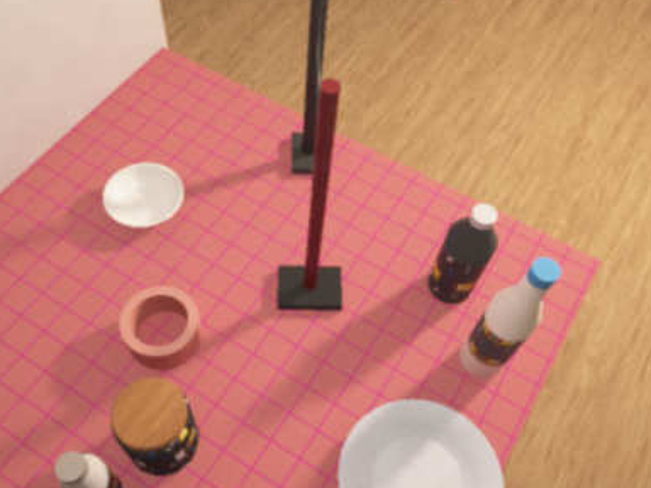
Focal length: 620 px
the bottle located at x=509, y=321 depth from viewpoint:
720mm
the plate located at x=421, y=483 observed depth:
750mm
point x=143, y=44 distance to camera:
1107mm
point x=395, y=404 range from camera:
786mm
point x=373, y=370 camera range:
834mm
point x=297, y=275 vs point x=529, y=429 closest:
point x=297, y=275
point x=417, y=197 depth estimate:
1005mm
lens-to-point x=344, y=141 distance:
1060mm
